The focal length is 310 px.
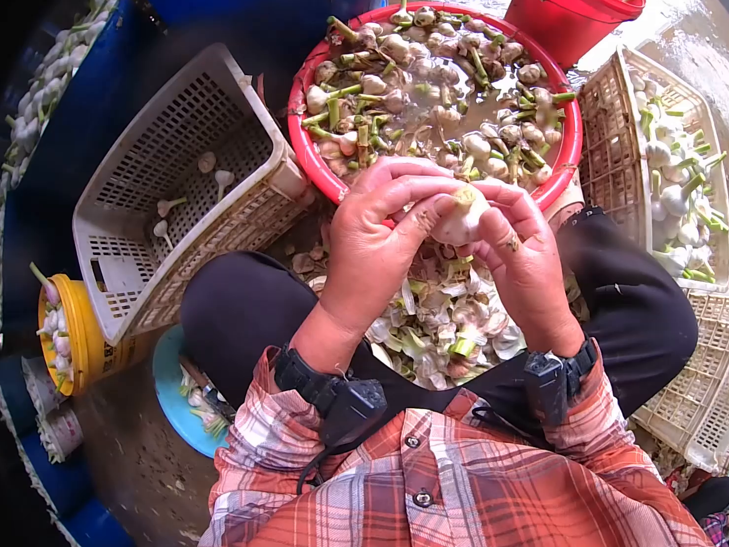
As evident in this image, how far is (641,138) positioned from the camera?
33.5 centimetres

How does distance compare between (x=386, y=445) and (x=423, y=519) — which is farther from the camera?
(x=386, y=445)

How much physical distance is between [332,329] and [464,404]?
0.801 ft

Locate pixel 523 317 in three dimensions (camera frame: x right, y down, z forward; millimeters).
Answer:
(138, 39, 239)

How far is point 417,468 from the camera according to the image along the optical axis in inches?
8.03

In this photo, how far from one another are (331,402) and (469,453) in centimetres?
12.4

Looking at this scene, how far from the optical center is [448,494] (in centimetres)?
17.2

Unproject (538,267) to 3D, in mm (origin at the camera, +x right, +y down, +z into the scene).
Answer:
(138, -5, 215)

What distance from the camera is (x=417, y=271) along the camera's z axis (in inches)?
23.76

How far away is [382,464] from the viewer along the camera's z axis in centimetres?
23.8

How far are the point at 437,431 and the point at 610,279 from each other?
30.9 centimetres

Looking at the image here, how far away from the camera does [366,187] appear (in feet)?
0.74

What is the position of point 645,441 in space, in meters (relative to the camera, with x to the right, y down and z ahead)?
(0.939, 0.601, 0.590)

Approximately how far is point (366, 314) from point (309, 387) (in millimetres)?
77

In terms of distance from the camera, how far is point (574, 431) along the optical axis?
0.22 metres

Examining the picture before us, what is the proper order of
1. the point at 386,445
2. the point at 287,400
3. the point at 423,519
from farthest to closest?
the point at 386,445
the point at 287,400
the point at 423,519

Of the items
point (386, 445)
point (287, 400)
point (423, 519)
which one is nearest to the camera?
point (423, 519)

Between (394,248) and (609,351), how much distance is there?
0.30 m

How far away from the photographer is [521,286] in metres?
0.22

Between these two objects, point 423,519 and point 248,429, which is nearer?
point 423,519

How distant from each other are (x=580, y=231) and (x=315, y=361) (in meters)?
0.50

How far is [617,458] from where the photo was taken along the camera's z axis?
0.18 m
